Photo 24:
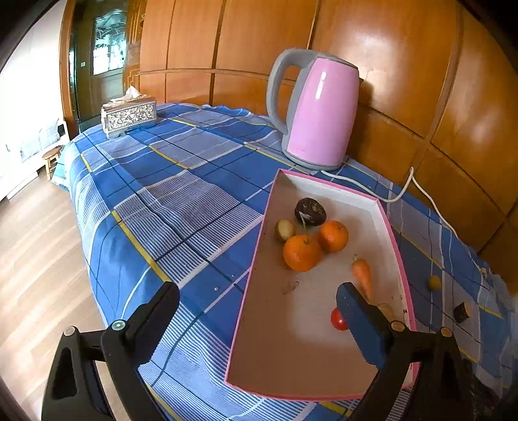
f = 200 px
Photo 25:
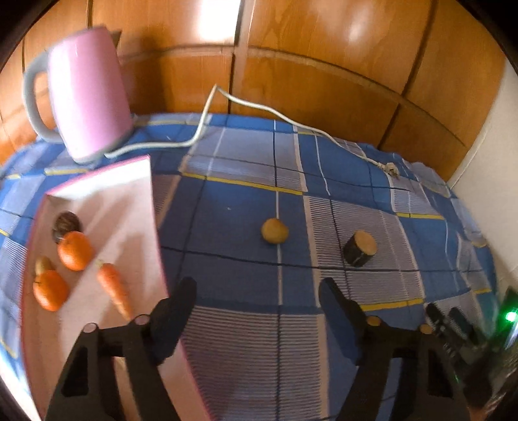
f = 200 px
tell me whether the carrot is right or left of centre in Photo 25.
left
